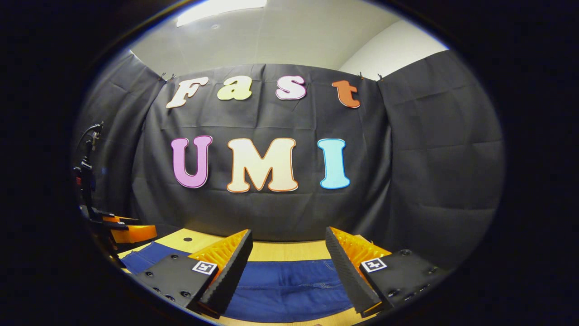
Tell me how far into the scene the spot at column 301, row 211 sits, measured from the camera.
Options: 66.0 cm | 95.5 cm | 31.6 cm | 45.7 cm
66.0 cm

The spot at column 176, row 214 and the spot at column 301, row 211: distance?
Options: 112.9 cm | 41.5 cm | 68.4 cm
68.4 cm

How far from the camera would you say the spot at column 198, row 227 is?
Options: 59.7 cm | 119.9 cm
59.7 cm

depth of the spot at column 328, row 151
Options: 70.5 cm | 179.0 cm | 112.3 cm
70.5 cm

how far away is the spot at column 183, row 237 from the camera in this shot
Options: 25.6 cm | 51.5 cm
51.5 cm

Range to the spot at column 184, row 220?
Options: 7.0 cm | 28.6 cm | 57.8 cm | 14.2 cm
57.8 cm

